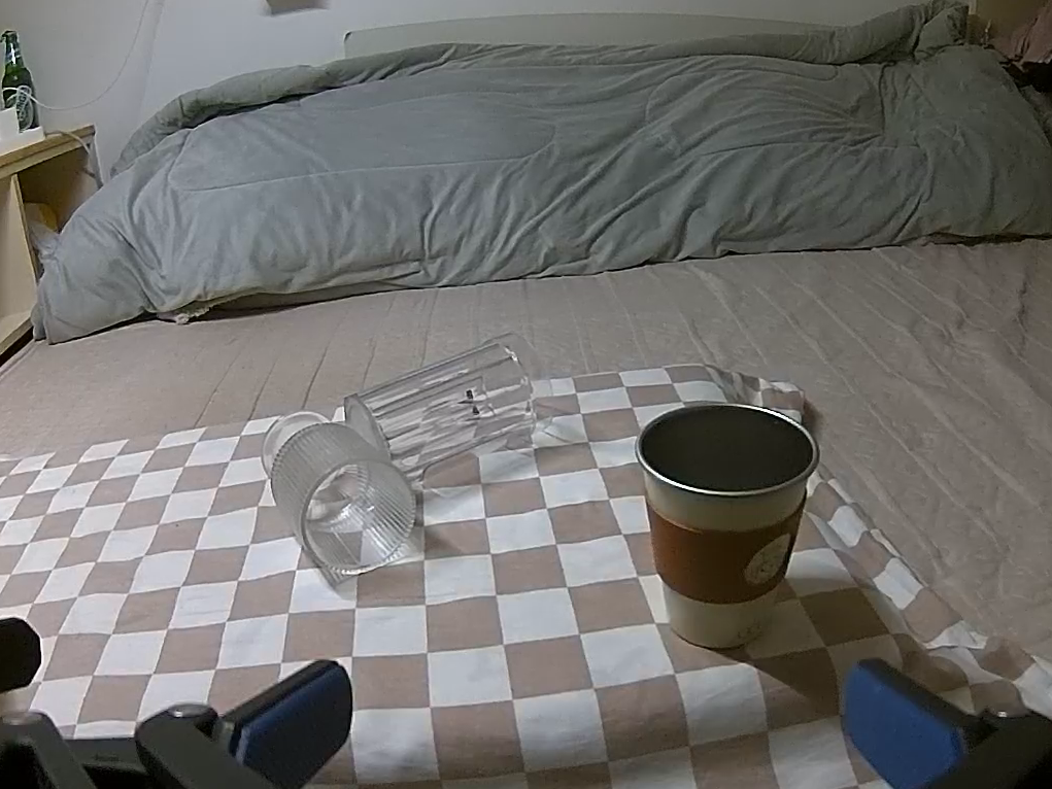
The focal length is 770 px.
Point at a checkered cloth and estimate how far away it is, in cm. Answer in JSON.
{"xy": [534, 721], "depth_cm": 34.3}
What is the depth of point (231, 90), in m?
1.15
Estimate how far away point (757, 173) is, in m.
1.17
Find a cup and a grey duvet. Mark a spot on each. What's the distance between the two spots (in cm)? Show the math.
Cup: pixel (728, 470), depth ≈ 34.4 cm
Grey duvet: pixel (442, 163), depth ≈ 109.9 cm
Difference across the image ≈ 57.0 cm
Depth difference = 109.9 - 34.4 = 75.5 cm
Total distance = √(difference across the image² + depth difference²) = √(57.0² + 75.5²) = 94.6 cm
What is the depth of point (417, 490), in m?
0.50
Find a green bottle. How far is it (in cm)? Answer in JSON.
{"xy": [19, 83], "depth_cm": 103.9}
